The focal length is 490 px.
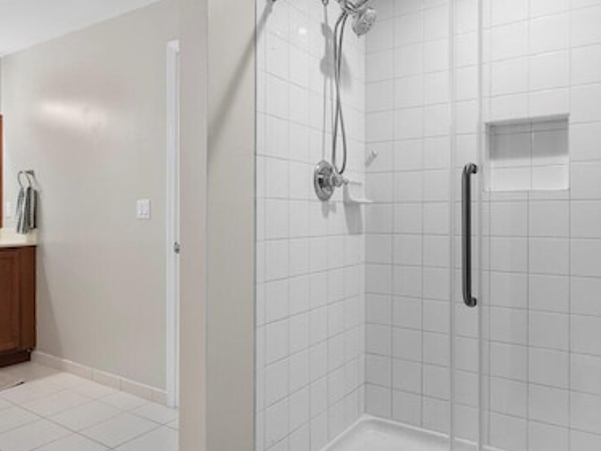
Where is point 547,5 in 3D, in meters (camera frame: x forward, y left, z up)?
(2.04, -1.01, 0.90)

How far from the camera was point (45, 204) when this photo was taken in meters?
3.60

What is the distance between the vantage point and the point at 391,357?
8.11 feet

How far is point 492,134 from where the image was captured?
86.3 inches

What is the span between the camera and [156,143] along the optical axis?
2945 mm

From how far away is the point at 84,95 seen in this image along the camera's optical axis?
3.33 meters

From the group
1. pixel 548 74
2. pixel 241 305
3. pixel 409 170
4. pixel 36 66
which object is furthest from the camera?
pixel 36 66

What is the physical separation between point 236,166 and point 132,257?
1669 millimetres

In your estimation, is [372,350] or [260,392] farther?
[372,350]

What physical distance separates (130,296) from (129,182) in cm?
72

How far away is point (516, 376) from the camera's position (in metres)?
2.14

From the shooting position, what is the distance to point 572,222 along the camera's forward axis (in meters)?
2.02

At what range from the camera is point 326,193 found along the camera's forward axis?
7.18 ft

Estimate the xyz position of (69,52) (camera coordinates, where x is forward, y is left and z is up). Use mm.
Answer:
(3421, 1629, 1220)

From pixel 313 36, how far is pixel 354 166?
66cm

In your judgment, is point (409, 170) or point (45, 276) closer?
point (409, 170)

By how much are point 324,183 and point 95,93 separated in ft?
6.46

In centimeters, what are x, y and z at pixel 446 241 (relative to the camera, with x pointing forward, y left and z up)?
(229, -67, -7)

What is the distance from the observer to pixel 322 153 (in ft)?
7.19

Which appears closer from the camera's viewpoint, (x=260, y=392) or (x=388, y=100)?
(x=260, y=392)

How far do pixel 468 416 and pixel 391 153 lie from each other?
1262 millimetres

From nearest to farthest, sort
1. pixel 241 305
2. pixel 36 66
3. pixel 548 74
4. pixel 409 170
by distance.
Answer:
pixel 241 305 → pixel 548 74 → pixel 409 170 → pixel 36 66

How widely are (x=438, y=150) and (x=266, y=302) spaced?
112cm
